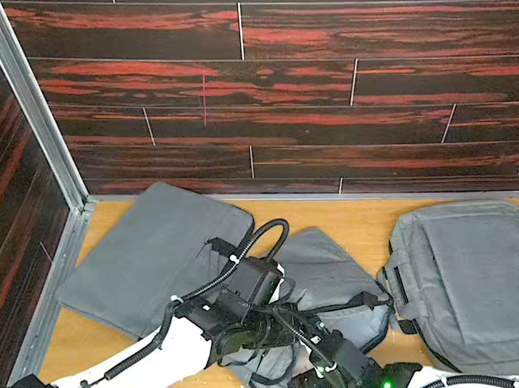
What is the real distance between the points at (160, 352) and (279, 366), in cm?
33.0
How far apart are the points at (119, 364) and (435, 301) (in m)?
0.67
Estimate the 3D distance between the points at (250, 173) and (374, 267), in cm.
38.5
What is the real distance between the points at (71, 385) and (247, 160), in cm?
77.6
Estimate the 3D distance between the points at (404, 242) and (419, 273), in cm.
9.1
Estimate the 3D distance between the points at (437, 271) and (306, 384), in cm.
40.4
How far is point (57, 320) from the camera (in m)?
1.00
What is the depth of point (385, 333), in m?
0.96
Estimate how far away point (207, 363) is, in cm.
59.2
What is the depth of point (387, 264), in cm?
107.3
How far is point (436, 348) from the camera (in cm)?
89.1
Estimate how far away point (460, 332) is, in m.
0.91
